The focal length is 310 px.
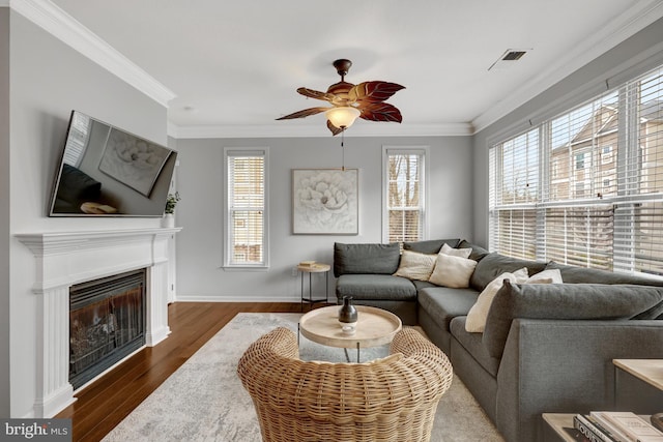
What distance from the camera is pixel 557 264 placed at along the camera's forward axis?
8.24 ft

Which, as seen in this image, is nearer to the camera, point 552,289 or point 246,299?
point 552,289

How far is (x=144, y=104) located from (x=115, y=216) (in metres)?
1.21

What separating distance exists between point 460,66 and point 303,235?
2876mm

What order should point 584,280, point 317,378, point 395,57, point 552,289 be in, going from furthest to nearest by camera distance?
point 395,57 > point 584,280 > point 552,289 > point 317,378

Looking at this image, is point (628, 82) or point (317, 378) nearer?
point (317, 378)

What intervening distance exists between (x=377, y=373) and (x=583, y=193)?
2587mm

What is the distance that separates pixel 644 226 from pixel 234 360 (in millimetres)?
3219

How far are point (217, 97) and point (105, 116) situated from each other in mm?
1225

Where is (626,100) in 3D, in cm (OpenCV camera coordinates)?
(203, -83, 213)

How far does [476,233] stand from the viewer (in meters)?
4.45

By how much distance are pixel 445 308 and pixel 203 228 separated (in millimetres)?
3563

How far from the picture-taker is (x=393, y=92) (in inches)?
87.4

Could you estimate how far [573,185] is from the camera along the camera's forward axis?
2639 millimetres

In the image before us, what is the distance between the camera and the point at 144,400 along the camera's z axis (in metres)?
2.16

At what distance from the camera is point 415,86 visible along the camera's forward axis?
10.5 ft

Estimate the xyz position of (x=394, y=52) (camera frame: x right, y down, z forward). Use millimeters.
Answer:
(512, -1381, 2520)

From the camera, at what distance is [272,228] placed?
4.58 m

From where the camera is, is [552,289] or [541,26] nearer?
[552,289]

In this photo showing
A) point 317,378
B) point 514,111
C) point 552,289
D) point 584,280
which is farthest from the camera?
point 514,111

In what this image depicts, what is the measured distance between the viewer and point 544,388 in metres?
1.56

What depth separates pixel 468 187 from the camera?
4.55 metres

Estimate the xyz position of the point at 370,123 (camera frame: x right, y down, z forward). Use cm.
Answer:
(56, -139, 440)
